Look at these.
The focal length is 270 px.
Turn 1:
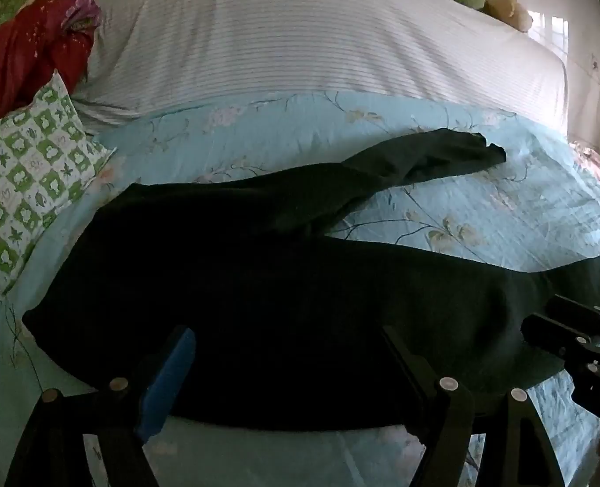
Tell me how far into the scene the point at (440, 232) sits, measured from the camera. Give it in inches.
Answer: 11.1 in
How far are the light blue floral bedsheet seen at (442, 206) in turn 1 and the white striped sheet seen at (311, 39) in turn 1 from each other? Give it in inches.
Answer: 15.9 in
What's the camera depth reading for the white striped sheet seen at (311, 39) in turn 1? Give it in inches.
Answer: 16.8 in
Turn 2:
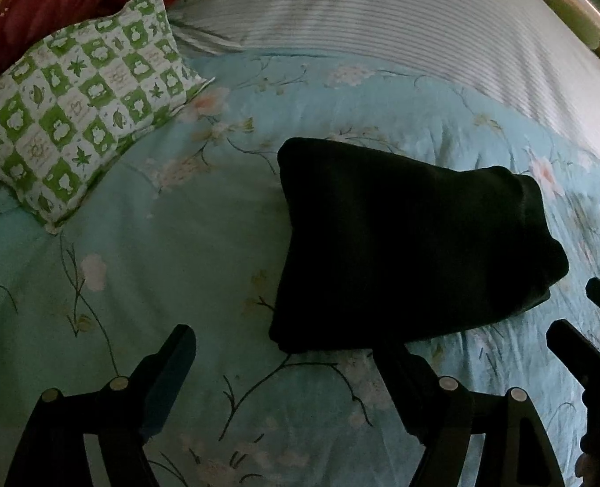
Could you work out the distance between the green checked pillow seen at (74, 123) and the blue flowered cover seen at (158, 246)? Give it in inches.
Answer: 7.9 in
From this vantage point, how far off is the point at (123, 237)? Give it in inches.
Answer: 8.6 in
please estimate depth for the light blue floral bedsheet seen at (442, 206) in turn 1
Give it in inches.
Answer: 12.2 in
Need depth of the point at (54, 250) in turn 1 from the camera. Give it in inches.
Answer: 10.3 in
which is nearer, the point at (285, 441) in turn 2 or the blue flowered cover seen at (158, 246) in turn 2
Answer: the point at (285, 441) in turn 2
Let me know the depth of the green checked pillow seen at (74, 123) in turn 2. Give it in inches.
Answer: 8.4 in
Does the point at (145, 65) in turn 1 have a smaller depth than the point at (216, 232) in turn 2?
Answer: no
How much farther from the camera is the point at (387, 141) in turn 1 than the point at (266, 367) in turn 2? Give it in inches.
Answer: 6.8 in
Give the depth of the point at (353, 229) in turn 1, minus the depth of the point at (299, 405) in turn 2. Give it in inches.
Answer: 5.2 in
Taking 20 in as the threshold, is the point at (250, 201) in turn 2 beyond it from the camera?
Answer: no
